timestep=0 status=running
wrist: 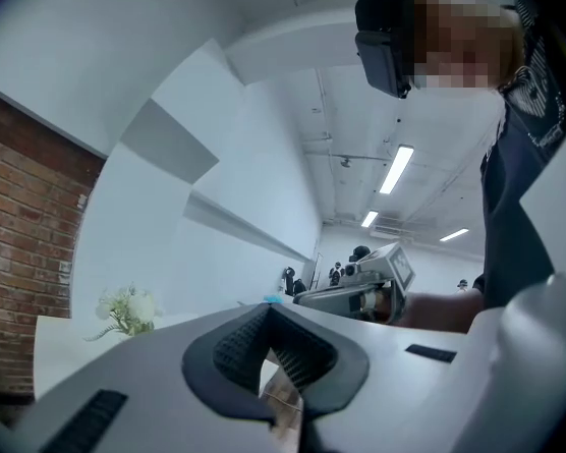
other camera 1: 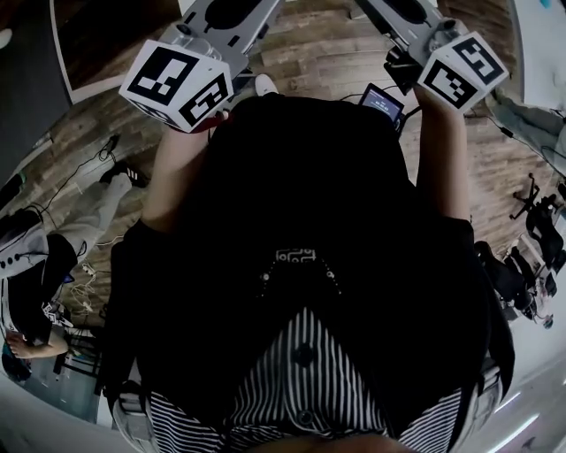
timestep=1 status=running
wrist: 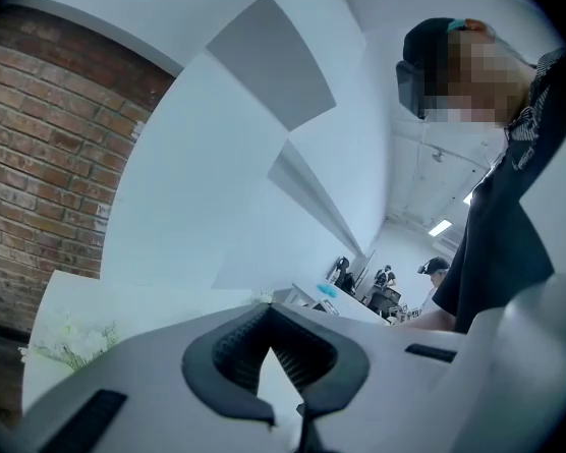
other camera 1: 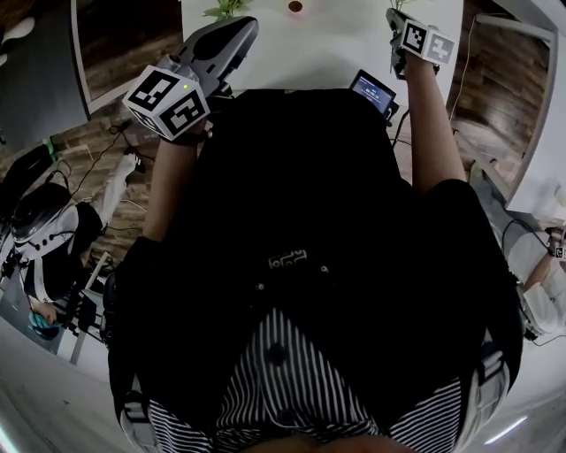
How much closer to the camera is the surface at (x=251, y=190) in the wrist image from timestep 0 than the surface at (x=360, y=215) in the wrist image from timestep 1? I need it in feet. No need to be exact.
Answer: 2 feet
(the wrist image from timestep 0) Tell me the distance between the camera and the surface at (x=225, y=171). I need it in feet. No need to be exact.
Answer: about 3 feet
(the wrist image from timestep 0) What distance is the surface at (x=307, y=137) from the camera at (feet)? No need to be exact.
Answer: about 7 feet
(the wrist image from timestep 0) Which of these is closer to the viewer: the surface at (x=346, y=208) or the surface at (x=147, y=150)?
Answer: the surface at (x=147, y=150)
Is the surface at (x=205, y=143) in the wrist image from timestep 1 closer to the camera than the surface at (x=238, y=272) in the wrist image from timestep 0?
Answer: yes
